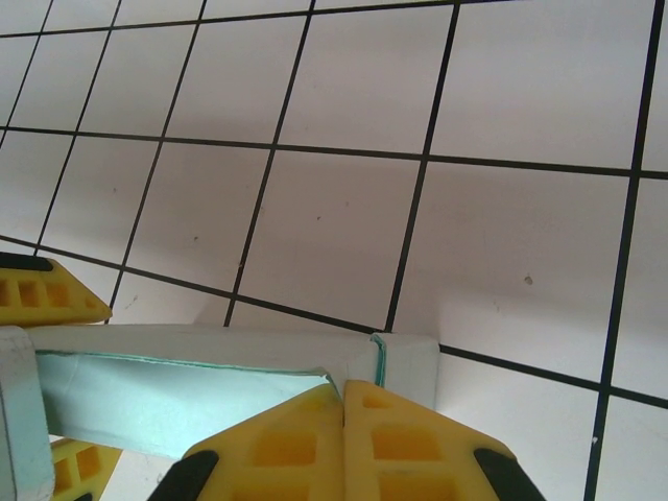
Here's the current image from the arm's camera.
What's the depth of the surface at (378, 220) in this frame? 23.3 cm
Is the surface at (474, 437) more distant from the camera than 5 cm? yes
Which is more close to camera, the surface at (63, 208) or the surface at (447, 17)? the surface at (447, 17)
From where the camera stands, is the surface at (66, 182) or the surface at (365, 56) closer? the surface at (365, 56)
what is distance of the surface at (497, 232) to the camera 20.8 cm
